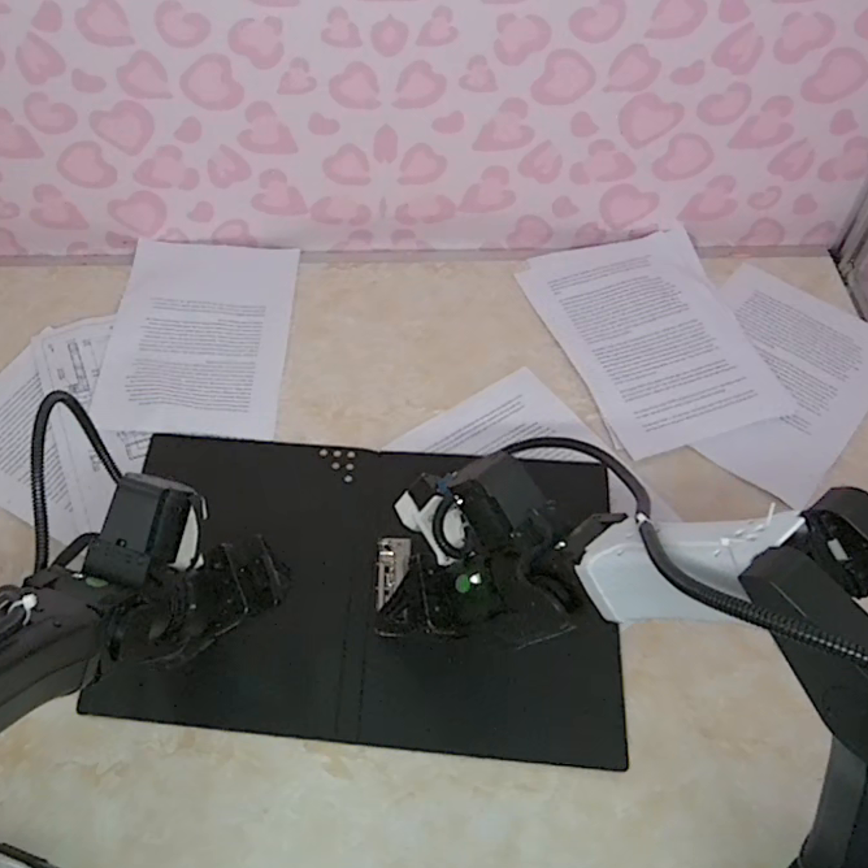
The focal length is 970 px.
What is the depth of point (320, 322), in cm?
117.0
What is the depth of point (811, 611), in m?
0.501
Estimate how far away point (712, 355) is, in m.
1.129
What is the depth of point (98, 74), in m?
1.071
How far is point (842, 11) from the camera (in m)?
1.015
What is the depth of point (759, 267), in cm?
122.5
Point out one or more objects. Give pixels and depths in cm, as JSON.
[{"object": "text sheet right corner", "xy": [837, 365], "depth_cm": 111.8}, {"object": "large text sheet", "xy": [651, 334], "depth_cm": 115.3}]
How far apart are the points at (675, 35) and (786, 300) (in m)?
0.371
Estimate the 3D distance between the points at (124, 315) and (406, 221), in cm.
37.0
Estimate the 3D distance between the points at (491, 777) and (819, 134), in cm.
80.7
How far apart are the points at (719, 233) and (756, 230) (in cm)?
5.0
